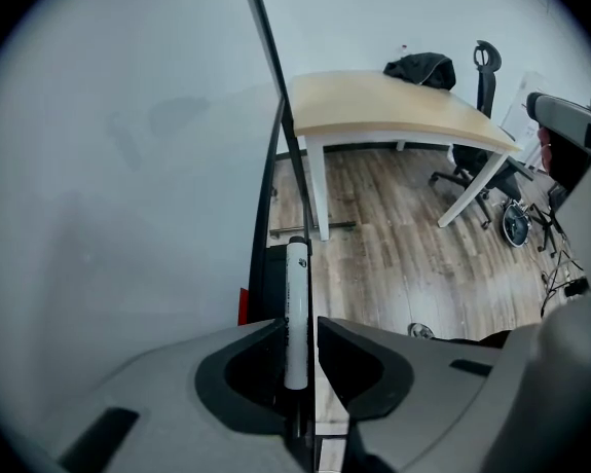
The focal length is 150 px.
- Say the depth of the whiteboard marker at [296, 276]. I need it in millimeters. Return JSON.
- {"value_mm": 117}
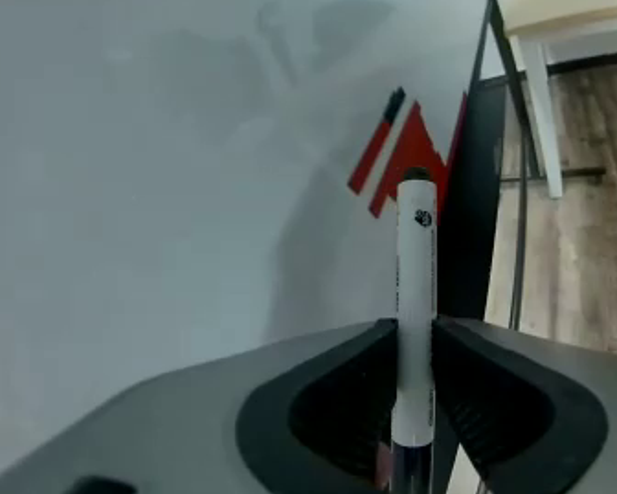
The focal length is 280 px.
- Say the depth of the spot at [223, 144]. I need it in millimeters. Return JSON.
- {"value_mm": 100}
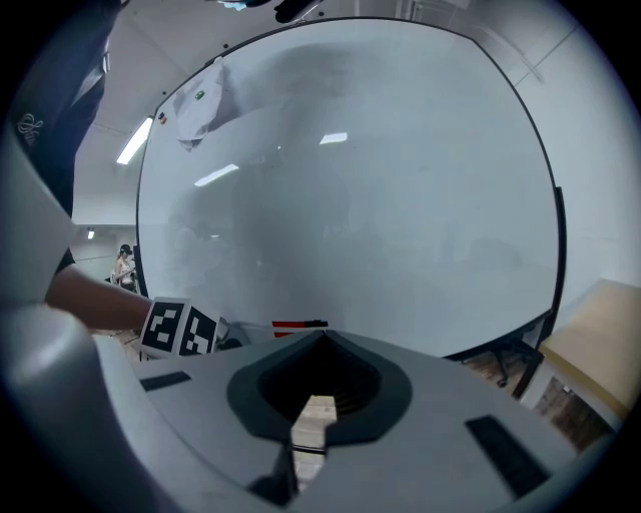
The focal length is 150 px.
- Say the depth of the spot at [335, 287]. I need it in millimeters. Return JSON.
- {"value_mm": 215}
